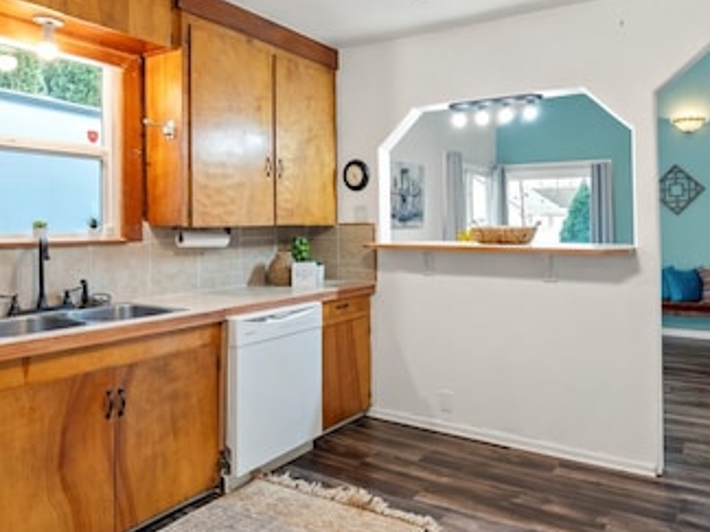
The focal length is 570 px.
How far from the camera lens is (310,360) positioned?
329cm

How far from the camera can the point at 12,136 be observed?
2.83 m

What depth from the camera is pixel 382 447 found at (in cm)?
340

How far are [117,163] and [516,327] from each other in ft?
7.77

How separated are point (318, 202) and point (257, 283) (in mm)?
681

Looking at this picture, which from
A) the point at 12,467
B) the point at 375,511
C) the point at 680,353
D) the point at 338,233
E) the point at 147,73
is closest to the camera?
the point at 12,467

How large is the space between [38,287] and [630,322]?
2894 millimetres

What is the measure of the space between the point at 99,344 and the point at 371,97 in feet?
7.56

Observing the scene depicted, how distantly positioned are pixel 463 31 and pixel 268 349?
2.19 metres

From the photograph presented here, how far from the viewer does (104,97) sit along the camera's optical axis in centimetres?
317

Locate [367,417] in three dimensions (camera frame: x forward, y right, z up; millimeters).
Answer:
(3936, 114, -1019)

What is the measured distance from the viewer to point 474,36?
3.33 m

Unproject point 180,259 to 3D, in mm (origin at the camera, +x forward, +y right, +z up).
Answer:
(3493, -975, 48)

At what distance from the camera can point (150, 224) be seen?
10.8ft

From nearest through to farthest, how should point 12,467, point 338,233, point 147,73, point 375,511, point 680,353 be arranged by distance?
point 12,467 < point 375,511 < point 147,73 < point 338,233 < point 680,353

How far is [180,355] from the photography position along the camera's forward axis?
9.05 ft

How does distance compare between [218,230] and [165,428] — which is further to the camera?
[218,230]

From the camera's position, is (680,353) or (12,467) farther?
(680,353)

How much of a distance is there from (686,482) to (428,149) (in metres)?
4.24

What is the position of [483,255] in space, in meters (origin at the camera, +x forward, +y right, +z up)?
(3.42, 0.81, 0.07)

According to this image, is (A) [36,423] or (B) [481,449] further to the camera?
(B) [481,449]

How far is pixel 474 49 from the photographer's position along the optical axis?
333cm

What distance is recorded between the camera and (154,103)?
316 cm
